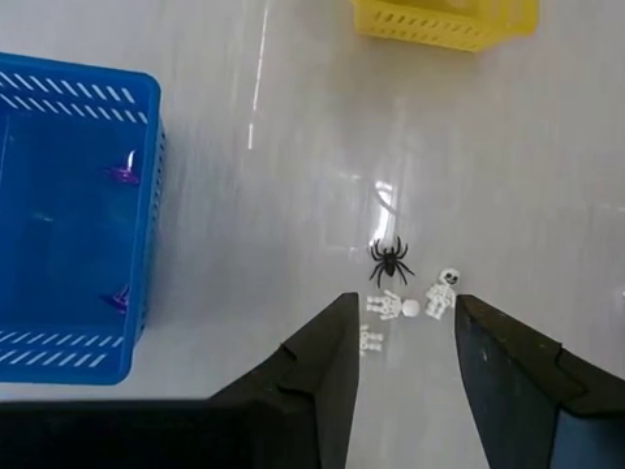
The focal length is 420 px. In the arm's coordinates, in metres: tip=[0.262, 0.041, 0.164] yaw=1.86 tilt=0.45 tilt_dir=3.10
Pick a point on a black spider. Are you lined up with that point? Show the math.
Black spider: at (388, 261)
Spot straight below the gripper: (348, 287)
Error right in the image ≈ 0.026 m
Error up in the image ≈ 0.016 m
Image right, in the arm's axes = (cos(yaw), sin(yaw)) = (cos(1.86), sin(1.86)) = (-0.285, 0.958)
Image up, in the arm's axes = (-sin(yaw), cos(yaw)) = (-0.958, -0.285)
Move = error right × image right + error up × image up = 0.026 × (-0.285, 0.958) + 0.016 × (-0.958, -0.285) = (-0.023, 0.020) m
Target = tip + move = (0.262, 0.041) + (-0.023, 0.020) = (0.239, 0.061) m
Distance to move = √((-0.023)² + 0.020²) = 0.030 m
Lined up (within 0.02 m)? 0.030 ≥ 0.02, so no
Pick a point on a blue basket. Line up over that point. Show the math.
Blue basket: at (29, 235)
Spot straight below the gripper: (348, 287)
Error right in the image ≈ -0.189 m
Error up in the image ≈ 0.032 m
Image right, in the arm's axes = (cos(yaw), sin(yaw)) = (cos(1.86), sin(1.86)) = (-0.285, 0.958)
Image up, in the arm's axes = (-sin(yaw), cos(yaw)) = (-0.958, -0.285)
Move = error right × image right + error up × image up = -0.189 × (-0.285, 0.958) + 0.032 × (-0.958, -0.285) = (0.023, -0.190) m
Target = tip + move = (0.262, 0.041) + (0.023, -0.190) = (0.285, -0.149) m
Distance to move = √(0.023² + (-0.190)²) = 0.191 m
Lined up already (within 0.02 m)? 0.191 ≥ 0.02, so no
